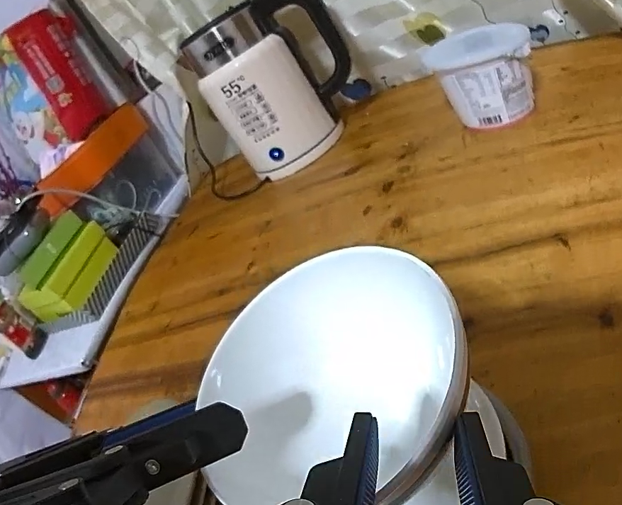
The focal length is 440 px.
(1) closest to cam between point x=250, y=233 and point x=513, y=326?
Solution: Point x=513, y=326
(2) So how far away from us is point x=620, y=332 in this picture? Roughly is fine. Say it as you would aloud.
Solution: Eight inches
(3) Is point x=326, y=13 nearer to the camera than point x=74, y=304, or the other way round?
Solution: Point x=326, y=13
(4) From the camera, how far is point x=480, y=3? Roughly is fine. Say it as you would aloud.
Solution: Twenty-two inches
(5) camera to point x=275, y=142 distance pls
Roughly is fine. Say it as you would aloud.
Solution: Twenty-two inches
(6) distance from point x=620, y=332 to point x=74, y=304? Roughly is fine. Say it as you would aloud.
Solution: Thirty inches
